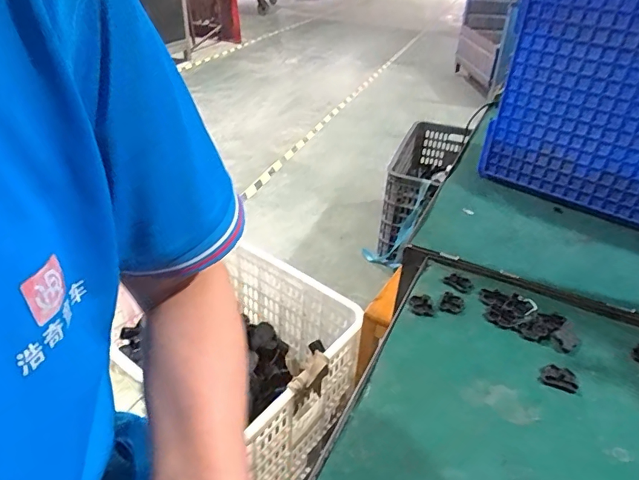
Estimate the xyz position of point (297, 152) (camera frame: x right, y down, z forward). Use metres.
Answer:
(-0.111, -0.433, 2.305)

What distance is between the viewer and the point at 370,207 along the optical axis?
1.927 meters

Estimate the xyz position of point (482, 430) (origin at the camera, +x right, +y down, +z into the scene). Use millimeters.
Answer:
(138, 161, 390)

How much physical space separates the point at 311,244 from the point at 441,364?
4.820ft

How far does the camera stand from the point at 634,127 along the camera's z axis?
1.838 feet

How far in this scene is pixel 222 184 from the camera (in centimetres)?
30.8

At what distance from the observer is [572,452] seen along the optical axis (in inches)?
14.82

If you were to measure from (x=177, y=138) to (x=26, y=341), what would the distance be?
0.128 meters

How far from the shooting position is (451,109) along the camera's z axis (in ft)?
8.579

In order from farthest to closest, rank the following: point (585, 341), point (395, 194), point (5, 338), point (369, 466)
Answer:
1. point (395, 194)
2. point (585, 341)
3. point (369, 466)
4. point (5, 338)

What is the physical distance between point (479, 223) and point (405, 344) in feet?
0.938

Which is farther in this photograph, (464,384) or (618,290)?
(618,290)

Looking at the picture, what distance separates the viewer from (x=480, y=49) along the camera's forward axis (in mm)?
2161

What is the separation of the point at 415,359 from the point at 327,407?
2.210 ft

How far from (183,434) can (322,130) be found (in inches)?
87.81

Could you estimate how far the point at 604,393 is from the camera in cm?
42.8

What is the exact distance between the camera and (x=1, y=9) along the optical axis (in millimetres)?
174

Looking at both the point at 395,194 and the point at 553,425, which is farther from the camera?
the point at 395,194

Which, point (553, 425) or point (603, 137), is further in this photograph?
point (603, 137)

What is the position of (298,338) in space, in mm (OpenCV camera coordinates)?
(-54, 251, 1177)

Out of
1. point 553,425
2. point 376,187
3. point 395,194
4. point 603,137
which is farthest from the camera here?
point 376,187

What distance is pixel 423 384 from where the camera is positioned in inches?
16.62

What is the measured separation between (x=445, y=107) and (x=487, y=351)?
2.446m
